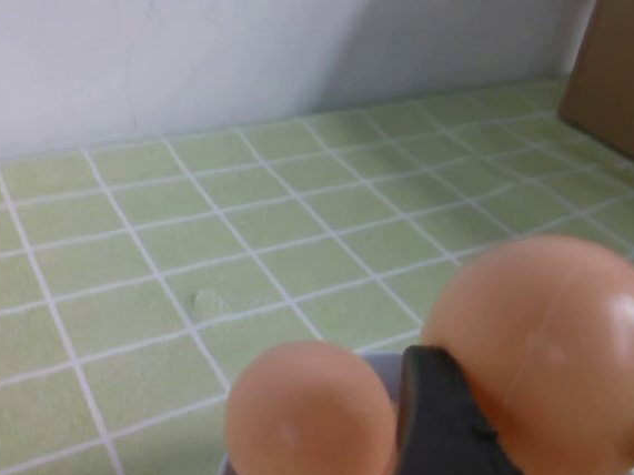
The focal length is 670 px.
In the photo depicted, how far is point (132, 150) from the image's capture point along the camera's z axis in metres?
0.458

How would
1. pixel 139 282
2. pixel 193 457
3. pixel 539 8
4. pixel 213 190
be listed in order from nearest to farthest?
pixel 193 457, pixel 139 282, pixel 213 190, pixel 539 8

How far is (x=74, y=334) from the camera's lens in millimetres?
305

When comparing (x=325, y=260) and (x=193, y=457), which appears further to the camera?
(x=325, y=260)

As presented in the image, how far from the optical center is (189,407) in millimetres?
277

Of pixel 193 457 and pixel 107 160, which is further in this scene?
pixel 107 160

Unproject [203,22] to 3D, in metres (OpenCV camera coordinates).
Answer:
(-0.073, -0.138, 0.440)

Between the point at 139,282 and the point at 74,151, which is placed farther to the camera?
the point at 74,151

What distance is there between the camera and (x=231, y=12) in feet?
1.464

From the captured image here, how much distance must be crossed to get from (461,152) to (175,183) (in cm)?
22.0

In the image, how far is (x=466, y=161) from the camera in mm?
506

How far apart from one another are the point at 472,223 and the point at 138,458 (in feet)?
0.853

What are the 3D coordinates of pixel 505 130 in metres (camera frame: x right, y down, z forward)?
(0.155, -0.088, 0.562)

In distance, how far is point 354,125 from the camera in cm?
53.6

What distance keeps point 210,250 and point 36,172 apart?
0.439 feet

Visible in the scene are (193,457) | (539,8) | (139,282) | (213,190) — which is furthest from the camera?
(539,8)

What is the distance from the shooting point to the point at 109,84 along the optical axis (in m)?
0.430

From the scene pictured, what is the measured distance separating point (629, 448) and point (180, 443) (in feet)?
0.622

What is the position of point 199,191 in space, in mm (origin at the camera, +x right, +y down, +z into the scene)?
(-74, -29, 427)

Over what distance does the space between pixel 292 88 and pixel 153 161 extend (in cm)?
12.4

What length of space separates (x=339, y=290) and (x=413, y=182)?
14.0 cm

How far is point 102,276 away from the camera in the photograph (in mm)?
342

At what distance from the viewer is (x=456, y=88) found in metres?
0.609
